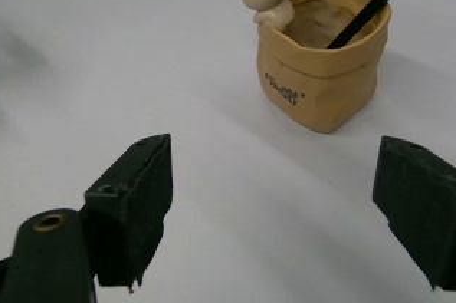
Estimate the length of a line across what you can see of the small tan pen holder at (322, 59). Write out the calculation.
Actual size ≈ 7.3 cm
Edges: (260, 37), (377, 65)
Size in pixels = sqrt((377 - 260)^2 + (65 - 37)^2) = 120 px
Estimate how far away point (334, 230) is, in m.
0.182
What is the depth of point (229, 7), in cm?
33.3
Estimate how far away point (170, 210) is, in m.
0.211
